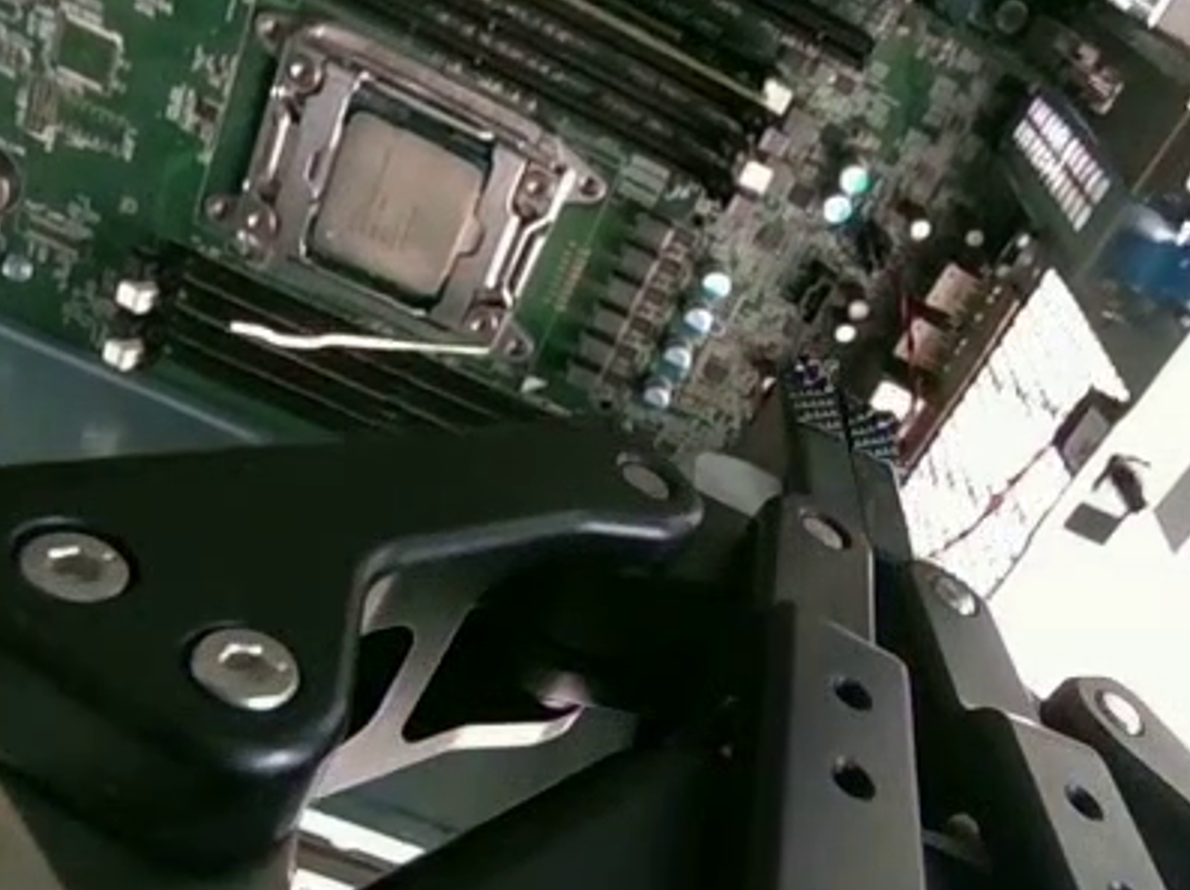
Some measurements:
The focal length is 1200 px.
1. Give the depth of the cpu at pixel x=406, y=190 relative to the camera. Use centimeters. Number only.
33.4
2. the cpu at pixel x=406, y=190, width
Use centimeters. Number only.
4.2
